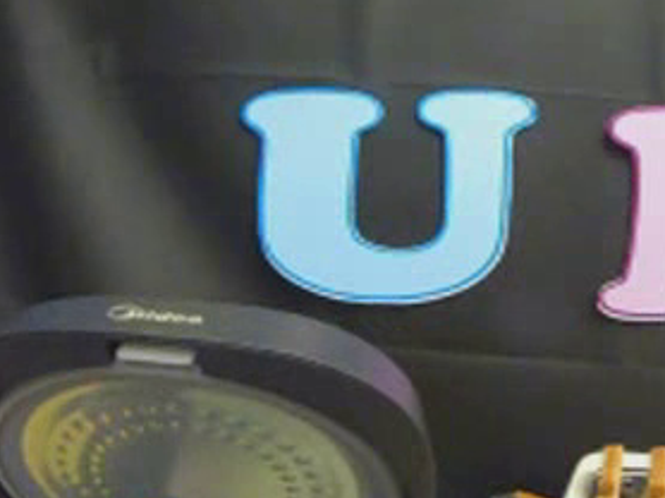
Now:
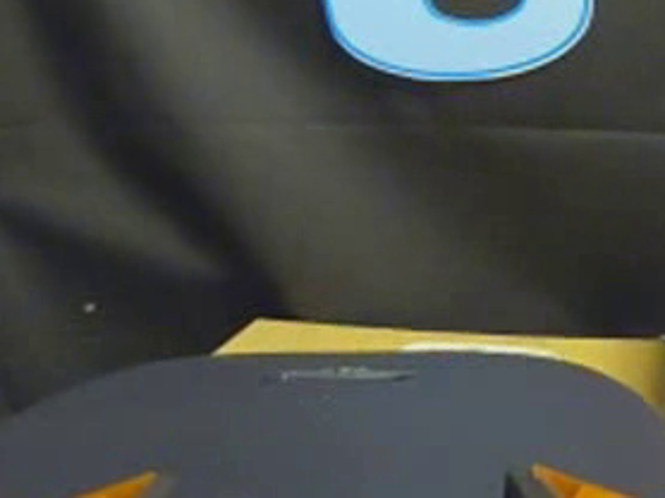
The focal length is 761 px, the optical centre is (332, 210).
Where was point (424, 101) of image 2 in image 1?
[339, 318]
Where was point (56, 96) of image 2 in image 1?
[4, 265]
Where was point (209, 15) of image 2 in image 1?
[152, 212]
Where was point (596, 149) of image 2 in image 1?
[496, 371]
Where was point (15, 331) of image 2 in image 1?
out of view
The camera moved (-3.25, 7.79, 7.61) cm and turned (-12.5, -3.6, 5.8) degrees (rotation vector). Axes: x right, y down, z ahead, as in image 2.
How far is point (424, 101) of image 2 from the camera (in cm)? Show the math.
Match in image 1: (339, 318)
Lens distortion: too large to triangulate
Estimated depth ≈ 86.3 cm
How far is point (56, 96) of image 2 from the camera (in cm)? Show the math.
Match in image 1: (4, 265)
Lens distortion: too large to triangulate
Estimated depth ≈ 93.9 cm
